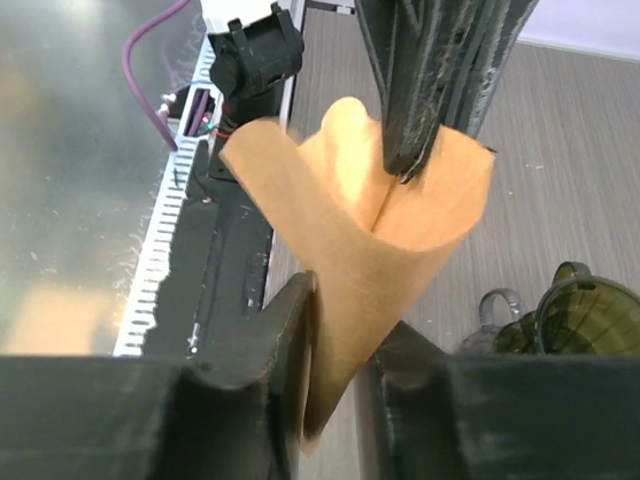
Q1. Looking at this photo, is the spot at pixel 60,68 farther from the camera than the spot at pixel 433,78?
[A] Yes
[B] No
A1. [A]

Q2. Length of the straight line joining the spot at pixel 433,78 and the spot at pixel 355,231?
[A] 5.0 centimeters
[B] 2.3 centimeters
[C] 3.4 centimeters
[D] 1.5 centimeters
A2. [A]

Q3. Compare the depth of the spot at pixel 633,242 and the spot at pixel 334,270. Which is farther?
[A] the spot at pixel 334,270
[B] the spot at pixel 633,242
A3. [B]

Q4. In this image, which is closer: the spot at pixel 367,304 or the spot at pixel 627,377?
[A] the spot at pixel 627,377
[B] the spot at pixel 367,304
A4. [A]

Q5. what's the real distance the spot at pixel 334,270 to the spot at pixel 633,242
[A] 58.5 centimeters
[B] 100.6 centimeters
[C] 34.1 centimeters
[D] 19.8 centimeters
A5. [A]

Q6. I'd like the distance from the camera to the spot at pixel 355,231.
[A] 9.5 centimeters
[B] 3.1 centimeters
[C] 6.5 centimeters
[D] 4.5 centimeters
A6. [A]

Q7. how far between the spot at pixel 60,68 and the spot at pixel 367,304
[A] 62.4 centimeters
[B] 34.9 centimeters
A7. [A]

